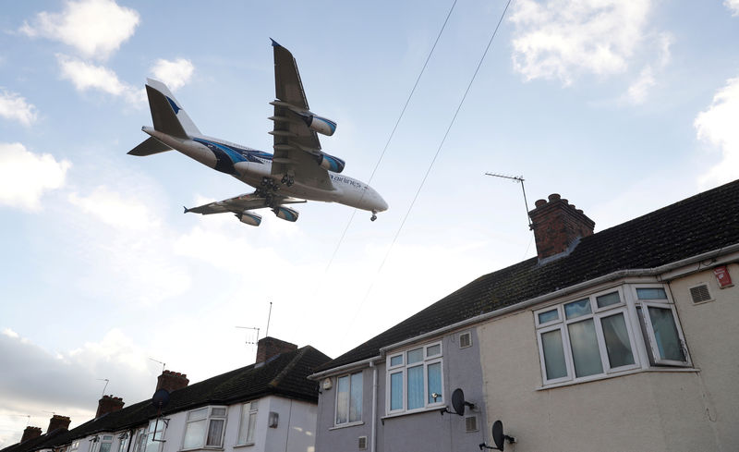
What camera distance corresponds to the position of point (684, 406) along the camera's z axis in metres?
8.52

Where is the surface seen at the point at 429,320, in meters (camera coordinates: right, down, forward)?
(1.72, 2.72, 14.89)

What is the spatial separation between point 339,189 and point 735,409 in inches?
785

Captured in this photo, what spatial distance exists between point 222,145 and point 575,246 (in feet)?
53.0

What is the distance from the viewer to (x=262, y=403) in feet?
63.7

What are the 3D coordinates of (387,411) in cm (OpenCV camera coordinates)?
(48, 490, 1363)

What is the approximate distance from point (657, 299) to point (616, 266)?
1.25 metres

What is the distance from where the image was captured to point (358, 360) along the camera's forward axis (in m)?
15.3

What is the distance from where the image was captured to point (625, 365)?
30.5ft

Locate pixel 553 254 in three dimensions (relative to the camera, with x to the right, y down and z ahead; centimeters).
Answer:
(496, 77, 1390)

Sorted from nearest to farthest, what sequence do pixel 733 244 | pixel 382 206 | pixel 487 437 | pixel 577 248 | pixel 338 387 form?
pixel 733 244 → pixel 487 437 → pixel 577 248 → pixel 338 387 → pixel 382 206

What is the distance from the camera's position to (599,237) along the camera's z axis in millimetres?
13688

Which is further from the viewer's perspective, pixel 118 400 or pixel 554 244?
pixel 118 400

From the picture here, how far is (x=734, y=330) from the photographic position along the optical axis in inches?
337

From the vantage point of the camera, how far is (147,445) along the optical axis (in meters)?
23.6

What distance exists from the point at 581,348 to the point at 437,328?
4.06m

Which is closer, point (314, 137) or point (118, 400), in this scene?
point (314, 137)

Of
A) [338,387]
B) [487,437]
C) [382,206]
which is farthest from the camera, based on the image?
[382,206]

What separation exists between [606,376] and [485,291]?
534 centimetres

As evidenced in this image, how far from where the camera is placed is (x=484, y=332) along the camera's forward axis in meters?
12.3

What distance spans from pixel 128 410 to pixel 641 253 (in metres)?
34.2

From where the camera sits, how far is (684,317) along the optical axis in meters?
9.34

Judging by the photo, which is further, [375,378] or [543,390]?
[375,378]
